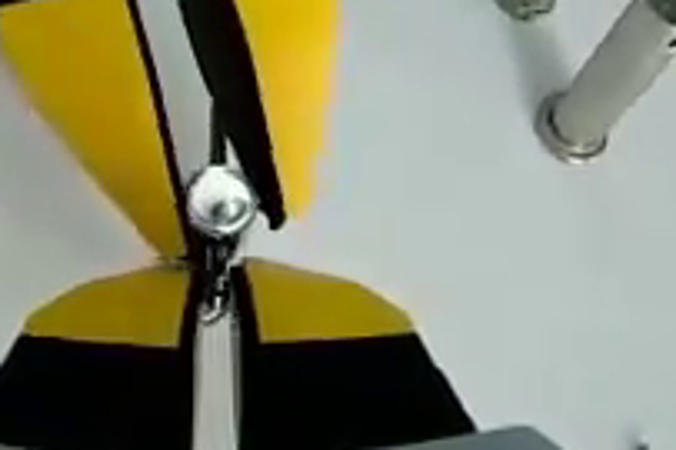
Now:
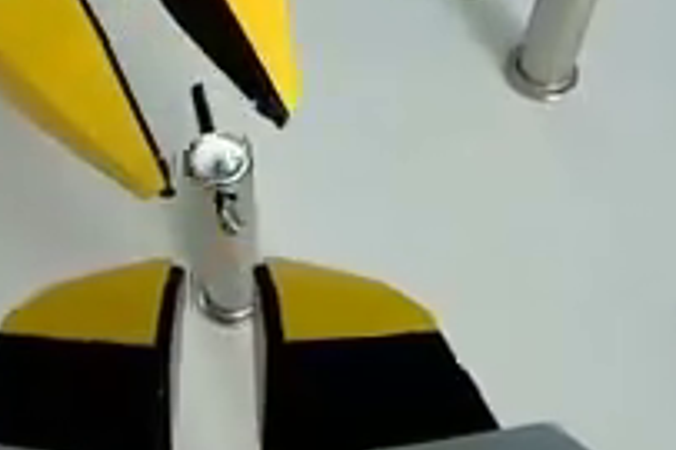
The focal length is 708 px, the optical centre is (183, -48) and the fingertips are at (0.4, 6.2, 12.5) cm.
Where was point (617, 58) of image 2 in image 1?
[650, 134]
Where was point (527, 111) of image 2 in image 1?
[549, 168]
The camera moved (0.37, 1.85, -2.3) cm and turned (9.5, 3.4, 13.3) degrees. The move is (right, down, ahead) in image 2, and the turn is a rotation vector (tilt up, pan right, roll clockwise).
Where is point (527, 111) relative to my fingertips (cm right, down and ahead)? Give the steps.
Match in image 1: (549, 168)
Lens distortion: significant, but it mostly cancels in the depth
Without the rotation = (549, 168) rotated by (-9.5, -3.4, -13.3) degrees = (570, 204)
Shift in y = 204 − 111 = 93 px
Pixels from centre = 204 − (-48) = 252 px
Depth = (focal length × move down − pixels from centre × move ahead) / shift = (708 × 1.85 − 252 × (-2.3)) / 93 = (1309.8 − (-579.6)) / 93 = 1889.4 / 93 = 20.3 cm
Right of the camera ≈ 11.0 cm
Down from the camera ≈ 5.1 cm
Offset = (right, down, depth) − fingertips = (11.0, 5.1, 20.3) − (0.4, 6.2, 12.5) = (10.6, -1.1, 7.8) cm
Between the fingers? no
